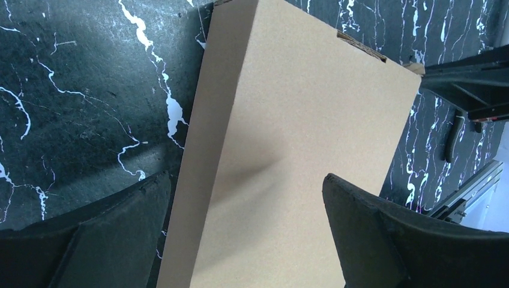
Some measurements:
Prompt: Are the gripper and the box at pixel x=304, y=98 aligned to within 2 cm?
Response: nope

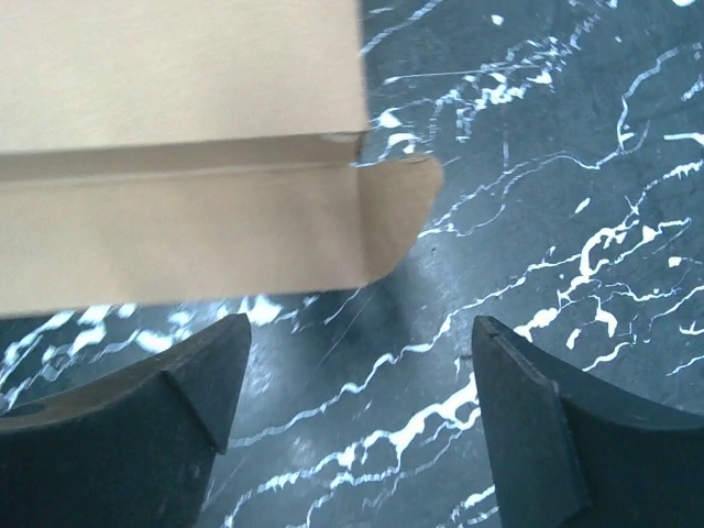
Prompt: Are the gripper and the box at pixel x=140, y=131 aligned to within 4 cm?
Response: nope

